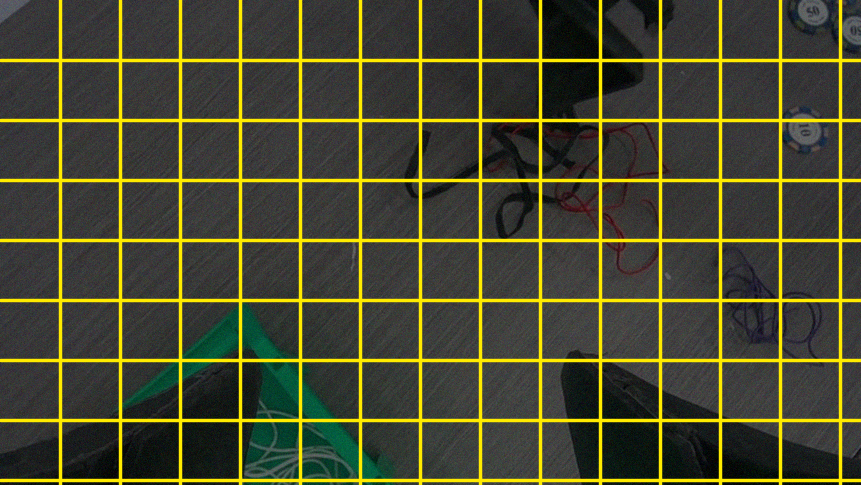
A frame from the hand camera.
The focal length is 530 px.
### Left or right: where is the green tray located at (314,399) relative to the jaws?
left

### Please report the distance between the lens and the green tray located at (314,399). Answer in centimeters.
30

